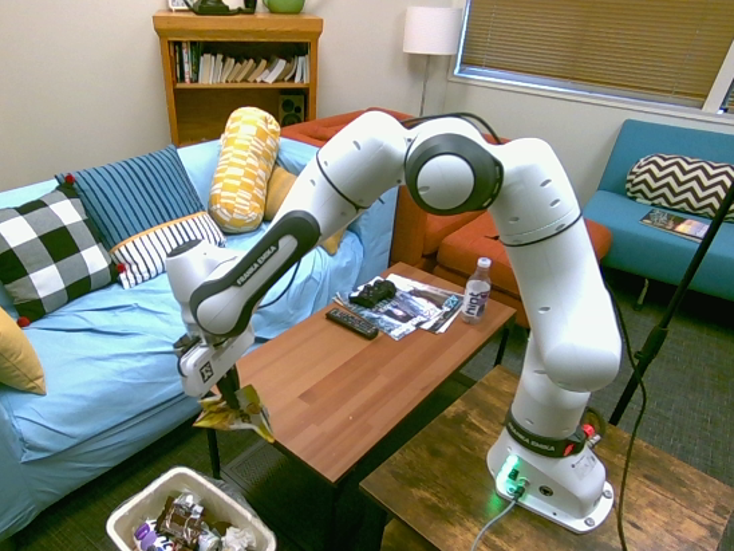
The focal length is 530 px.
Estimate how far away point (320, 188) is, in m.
0.770
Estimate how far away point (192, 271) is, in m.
0.907
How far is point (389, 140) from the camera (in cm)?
72.6
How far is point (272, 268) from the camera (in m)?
0.797
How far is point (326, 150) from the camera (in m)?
0.770
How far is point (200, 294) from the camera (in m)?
0.834
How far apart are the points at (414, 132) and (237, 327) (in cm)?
38.9
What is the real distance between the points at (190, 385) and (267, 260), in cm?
30.0
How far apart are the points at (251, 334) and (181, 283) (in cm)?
22.0
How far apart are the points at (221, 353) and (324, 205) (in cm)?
37.6
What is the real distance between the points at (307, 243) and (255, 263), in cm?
8.4
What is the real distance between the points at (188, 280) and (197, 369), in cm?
15.9
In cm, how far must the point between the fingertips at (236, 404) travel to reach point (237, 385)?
4.4
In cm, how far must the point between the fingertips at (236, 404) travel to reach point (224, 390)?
4.9
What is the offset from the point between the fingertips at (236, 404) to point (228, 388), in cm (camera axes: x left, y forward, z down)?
1.0, -4.4, -3.8
